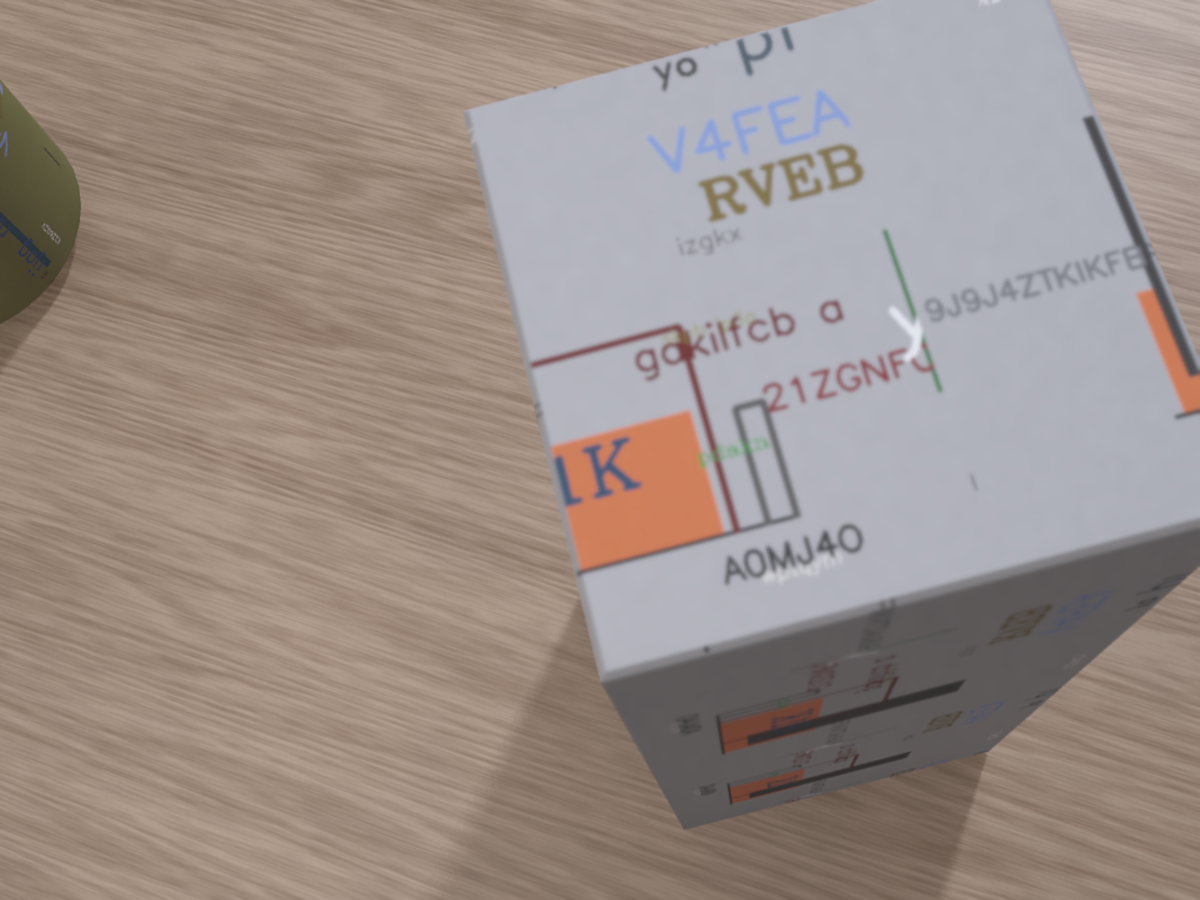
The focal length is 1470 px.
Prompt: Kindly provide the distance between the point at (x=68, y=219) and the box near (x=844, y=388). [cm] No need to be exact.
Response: 28 centimetres

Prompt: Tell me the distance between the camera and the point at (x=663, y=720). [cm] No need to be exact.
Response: 18 centimetres

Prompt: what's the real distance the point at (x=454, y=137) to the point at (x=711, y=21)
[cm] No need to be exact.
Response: 7 centimetres

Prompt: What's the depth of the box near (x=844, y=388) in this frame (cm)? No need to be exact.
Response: 16 centimetres

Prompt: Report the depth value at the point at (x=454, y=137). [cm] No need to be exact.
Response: 39 centimetres

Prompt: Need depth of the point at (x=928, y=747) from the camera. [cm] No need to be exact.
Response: 28 centimetres

